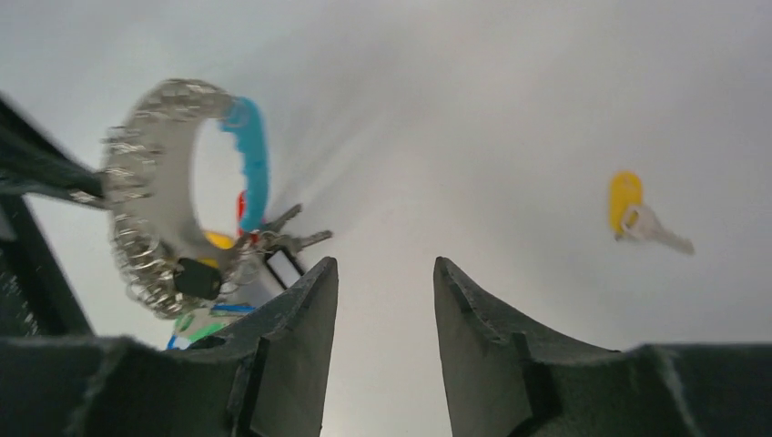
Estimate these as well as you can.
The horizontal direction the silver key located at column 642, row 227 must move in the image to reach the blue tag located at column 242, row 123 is left.
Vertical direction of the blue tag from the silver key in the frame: up
